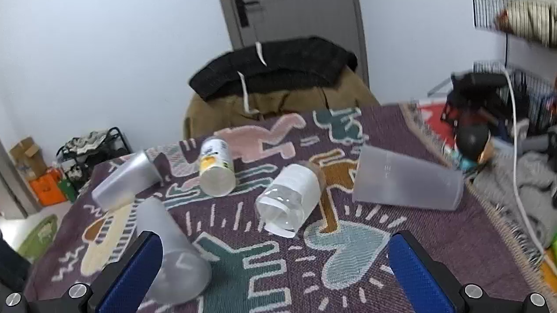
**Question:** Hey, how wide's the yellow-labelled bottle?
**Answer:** 0.059 meters

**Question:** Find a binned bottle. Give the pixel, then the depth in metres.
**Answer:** Not visible

